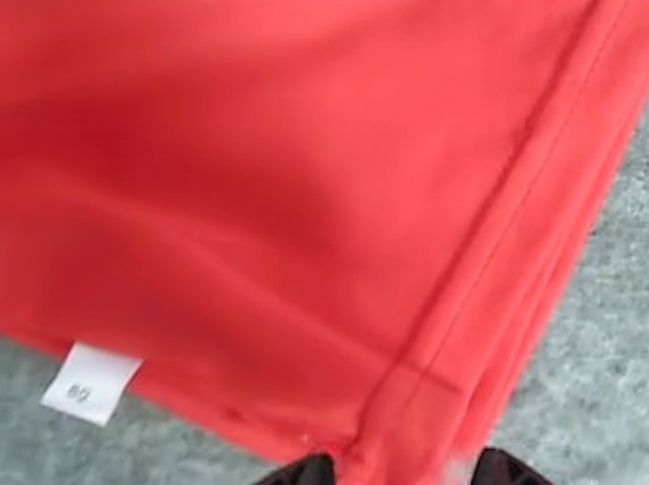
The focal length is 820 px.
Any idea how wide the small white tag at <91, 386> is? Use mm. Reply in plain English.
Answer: To fit around the small white tag at <91, 386>, the fingers should spread 15 mm.
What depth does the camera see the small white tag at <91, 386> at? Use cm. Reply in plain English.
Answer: The small white tag at <91, 386> is at a depth of 18.8 cm.
